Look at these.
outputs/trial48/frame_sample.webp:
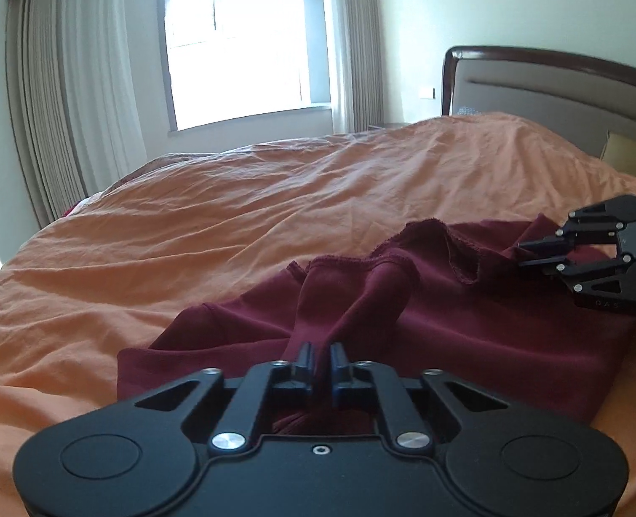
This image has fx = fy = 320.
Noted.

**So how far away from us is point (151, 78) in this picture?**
around 2.0 metres

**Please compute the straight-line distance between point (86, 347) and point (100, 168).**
around 2.5 metres

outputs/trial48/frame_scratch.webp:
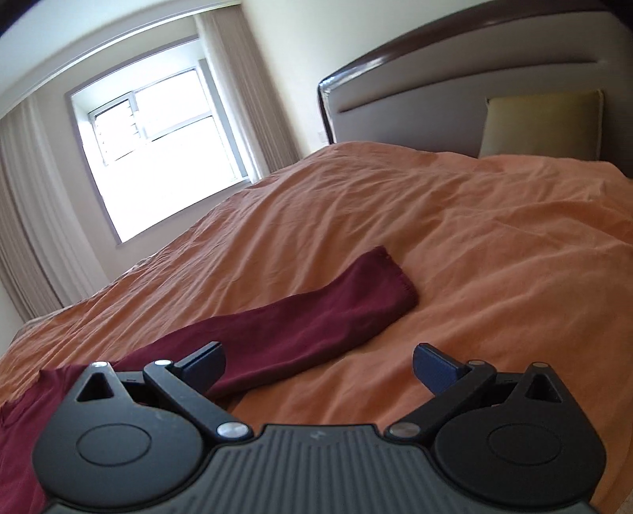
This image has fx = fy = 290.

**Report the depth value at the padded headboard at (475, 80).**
around 0.7 metres

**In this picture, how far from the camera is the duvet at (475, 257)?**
around 0.2 metres

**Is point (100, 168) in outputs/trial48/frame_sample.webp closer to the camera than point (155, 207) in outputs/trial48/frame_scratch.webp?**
yes

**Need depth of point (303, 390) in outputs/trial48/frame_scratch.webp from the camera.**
around 0.2 metres

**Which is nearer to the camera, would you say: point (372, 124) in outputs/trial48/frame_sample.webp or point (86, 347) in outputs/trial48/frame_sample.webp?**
point (86, 347) in outputs/trial48/frame_sample.webp

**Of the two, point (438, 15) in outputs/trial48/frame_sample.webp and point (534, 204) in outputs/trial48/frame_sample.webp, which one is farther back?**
point (438, 15) in outputs/trial48/frame_sample.webp

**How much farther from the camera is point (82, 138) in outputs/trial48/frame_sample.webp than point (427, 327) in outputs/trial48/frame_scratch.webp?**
1.7 metres

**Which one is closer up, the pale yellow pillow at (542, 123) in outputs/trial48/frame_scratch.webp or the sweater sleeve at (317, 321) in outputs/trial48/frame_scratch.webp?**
the sweater sleeve

